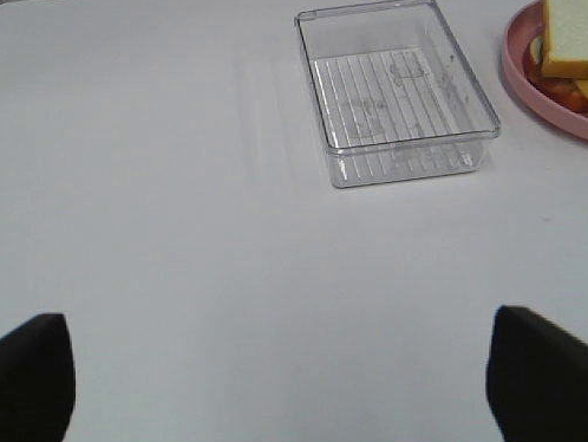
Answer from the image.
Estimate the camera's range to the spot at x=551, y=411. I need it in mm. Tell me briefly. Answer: It's 100 mm away.
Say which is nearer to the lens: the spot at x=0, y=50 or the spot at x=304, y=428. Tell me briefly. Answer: The spot at x=304, y=428 is nearer the lens.
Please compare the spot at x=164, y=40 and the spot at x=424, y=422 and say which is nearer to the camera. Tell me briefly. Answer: The spot at x=424, y=422 is closest.
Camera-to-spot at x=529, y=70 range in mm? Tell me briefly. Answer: Approximately 532 mm.
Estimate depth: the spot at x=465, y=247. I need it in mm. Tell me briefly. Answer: Its depth is about 435 mm.
